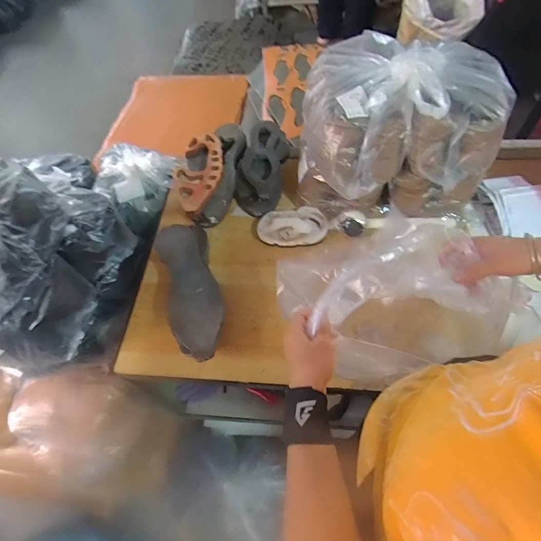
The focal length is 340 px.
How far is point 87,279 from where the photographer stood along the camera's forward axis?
27.31 inches

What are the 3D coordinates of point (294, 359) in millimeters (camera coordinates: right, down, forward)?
(28, 104, 396)

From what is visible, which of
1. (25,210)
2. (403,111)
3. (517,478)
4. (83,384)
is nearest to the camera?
(517,478)

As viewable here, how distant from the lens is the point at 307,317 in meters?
0.441

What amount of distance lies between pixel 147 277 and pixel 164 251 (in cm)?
8.8

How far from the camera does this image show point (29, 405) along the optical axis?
0.720 metres

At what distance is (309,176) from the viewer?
778 mm

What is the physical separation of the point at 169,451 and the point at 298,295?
844 mm

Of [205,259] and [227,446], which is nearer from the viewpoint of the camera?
[205,259]

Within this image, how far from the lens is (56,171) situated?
951 mm

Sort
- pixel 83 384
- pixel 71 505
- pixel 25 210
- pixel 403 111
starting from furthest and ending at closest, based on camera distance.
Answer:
pixel 71 505 → pixel 83 384 → pixel 403 111 → pixel 25 210

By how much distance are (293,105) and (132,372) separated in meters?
1.339

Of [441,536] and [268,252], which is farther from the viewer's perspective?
[268,252]

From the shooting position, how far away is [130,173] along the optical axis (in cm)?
89.9

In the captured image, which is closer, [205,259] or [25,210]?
[25,210]

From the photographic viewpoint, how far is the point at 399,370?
516 mm

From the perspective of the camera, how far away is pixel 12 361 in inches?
23.90

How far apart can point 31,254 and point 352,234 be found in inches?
24.48

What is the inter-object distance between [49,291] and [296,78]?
5.186 feet

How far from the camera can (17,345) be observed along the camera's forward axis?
1.893 ft

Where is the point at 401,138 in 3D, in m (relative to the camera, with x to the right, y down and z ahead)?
(0.253, -0.255, 0.659)

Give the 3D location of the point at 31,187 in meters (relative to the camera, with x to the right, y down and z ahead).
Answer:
(-0.415, -0.144, 0.590)

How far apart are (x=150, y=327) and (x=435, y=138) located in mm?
682
